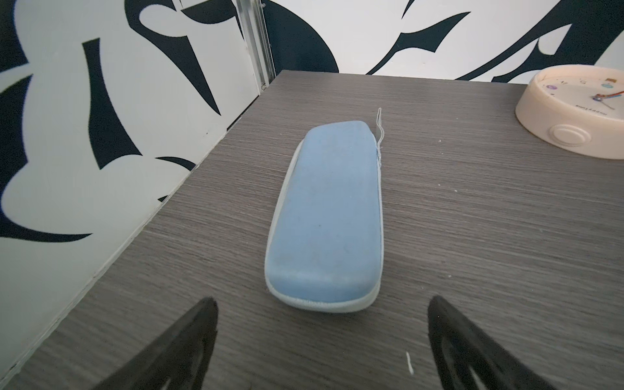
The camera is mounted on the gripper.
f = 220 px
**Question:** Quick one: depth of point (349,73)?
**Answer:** 41.8 centimeters

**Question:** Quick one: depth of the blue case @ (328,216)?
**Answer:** 15.0 centimeters

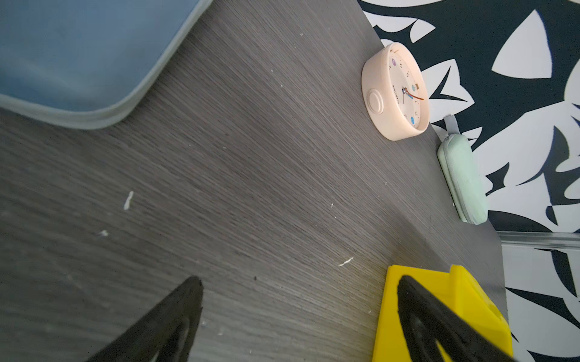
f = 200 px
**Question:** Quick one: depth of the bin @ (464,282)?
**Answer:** 19.5 centimeters

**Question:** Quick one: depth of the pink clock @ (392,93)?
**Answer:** 25.1 centimeters

